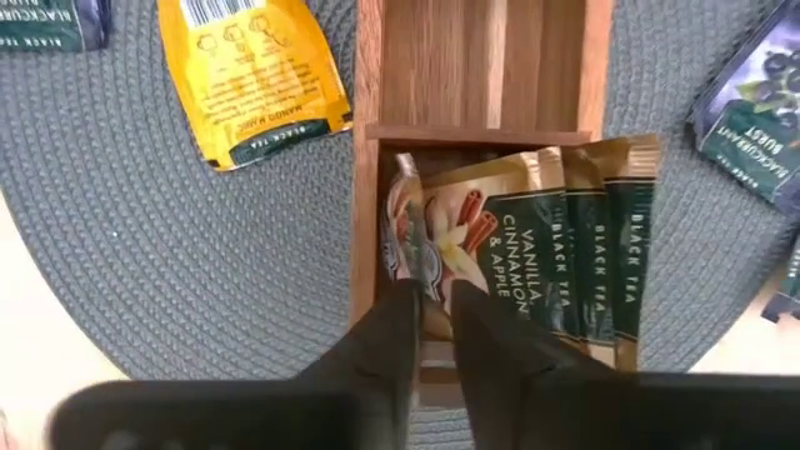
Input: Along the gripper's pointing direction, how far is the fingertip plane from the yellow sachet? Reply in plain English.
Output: The yellow sachet: 73 millimetres.
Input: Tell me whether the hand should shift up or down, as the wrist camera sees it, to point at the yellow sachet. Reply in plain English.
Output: Up.
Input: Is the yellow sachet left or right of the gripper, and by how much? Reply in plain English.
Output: From here, 67 millimetres to the left.
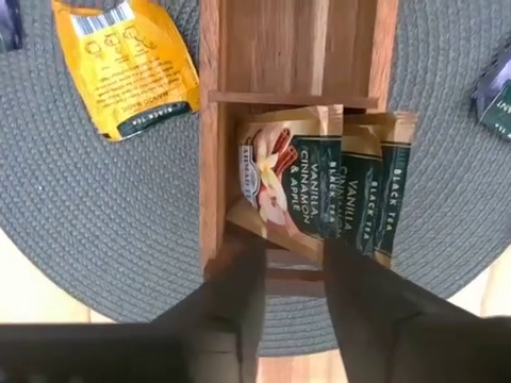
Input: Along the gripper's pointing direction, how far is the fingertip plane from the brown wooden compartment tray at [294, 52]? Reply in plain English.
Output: The brown wooden compartment tray: 98 millimetres.
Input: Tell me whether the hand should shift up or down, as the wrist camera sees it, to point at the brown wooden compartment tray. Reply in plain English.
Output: Up.
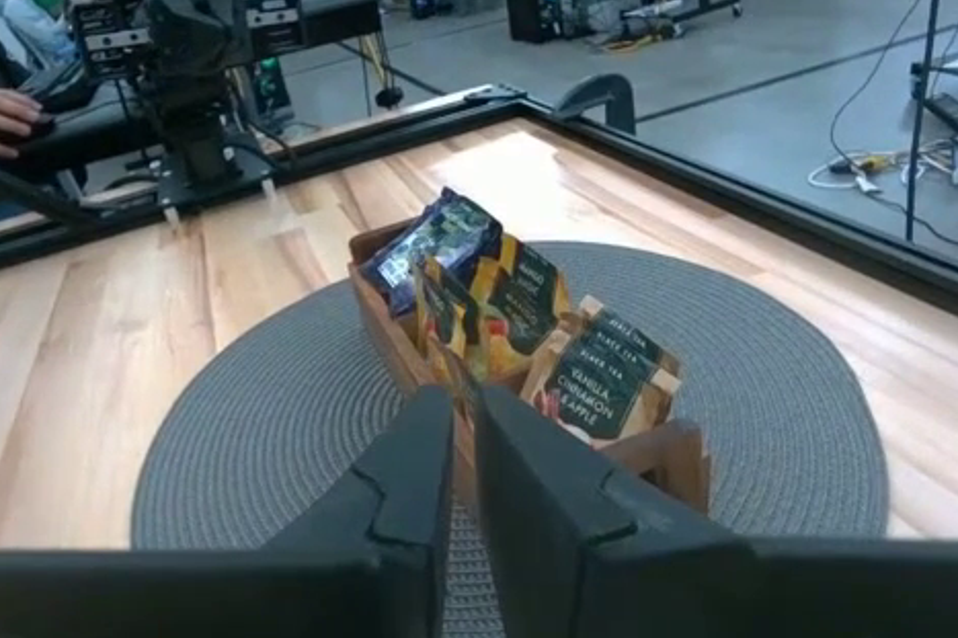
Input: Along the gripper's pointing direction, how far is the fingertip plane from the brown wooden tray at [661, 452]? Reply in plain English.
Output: The brown wooden tray: 106 millimetres.
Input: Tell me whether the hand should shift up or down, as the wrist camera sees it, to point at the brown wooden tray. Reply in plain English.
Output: Down.
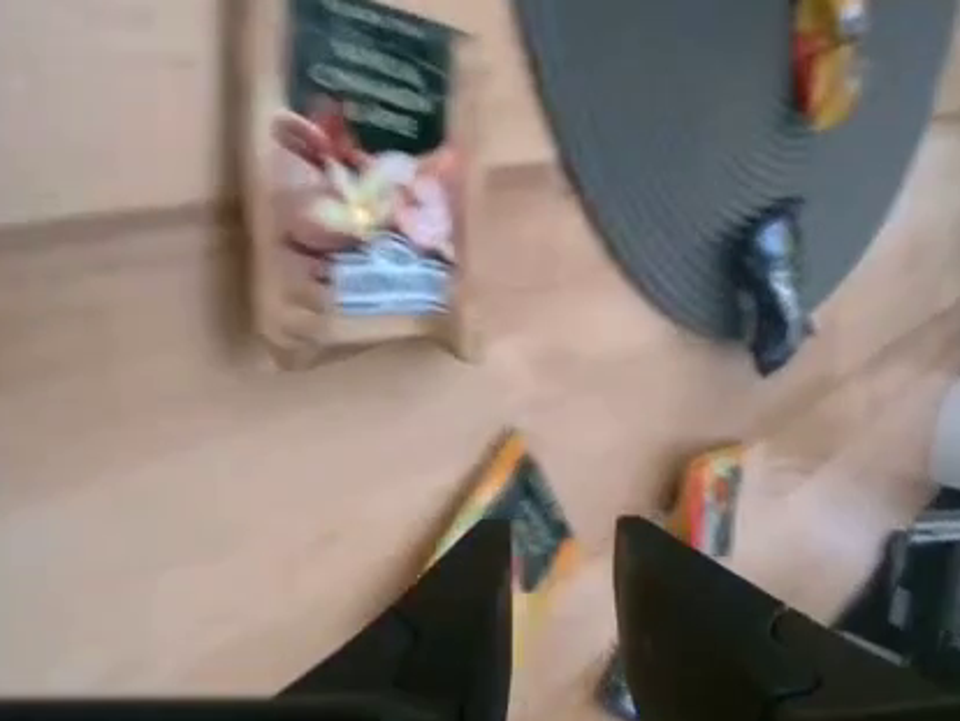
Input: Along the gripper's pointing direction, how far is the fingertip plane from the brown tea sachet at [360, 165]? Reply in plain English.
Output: The brown tea sachet at [360, 165]: 69 millimetres.
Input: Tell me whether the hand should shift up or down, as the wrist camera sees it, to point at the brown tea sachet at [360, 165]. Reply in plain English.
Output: Up.
